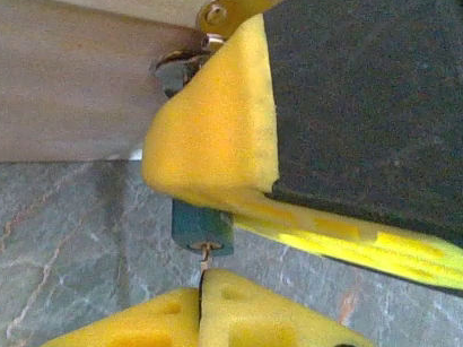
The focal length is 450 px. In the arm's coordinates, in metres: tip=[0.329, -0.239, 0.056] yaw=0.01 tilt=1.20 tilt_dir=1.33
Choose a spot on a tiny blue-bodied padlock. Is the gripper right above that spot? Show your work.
Tiny blue-bodied padlock: at (201, 228)
Spot straight below the gripper: (201, 296)
Error right in the picture ~ -0.006 m
Error up in the picture ~ 0.009 m
Picture right, in the arm's axes = (cos(yaw), sin(yaw)) = (cos(0.01), sin(0.01)) = (1.000, 0.010)
Picture up, in the arm's axes = (-sin(yaw), cos(yaw)) = (-0.010, 1.000)
Move = error right * picture right + error up * picture up = -0.006 * (1.000, 0.010) + 0.009 * (-0.010, 1.000) = (-0.006, 0.009) m
Target = tip + move = (0.329, -0.239) + (-0.006, 0.009) = (0.323, -0.230) m
Length of the move = sqrt((-0.006)**2 + 0.009**2) = 0.011 m
Lined up (within 0.02 m)? 0.011 < 0.02, so yes
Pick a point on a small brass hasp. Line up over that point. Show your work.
Small brass hasp: at (224, 10)
Spot straight below the gripper: (201, 296)
Error right in the picture ~ -0.015 m (measured parallel to the ground, though from here the point appears right of the landing spot)
Error up in the picture ~ 0.046 m
Picture right, in the arm's axes = (cos(yaw), sin(yaw)) = (cos(0.01), sin(0.01)) = (1.000, 0.010)
Picture up, in the arm's axes = (-sin(yaw), cos(yaw)) = (-0.010, 1.000)
Move = error right * picture right + error up * picture up = -0.015 * (1.000, 0.010) + 0.046 * (-0.010, 1.000) = (-0.015, 0.046) m
Target = tip + move = (0.329, -0.239) + (-0.015, 0.046) = (0.314, -0.193) m
Length of the move = sqrt((-0.015)**2 + 0.046**2) = 0.048 m
Lined up to begin with (within 0.02 m)? 0.048 >= 0.02, so no
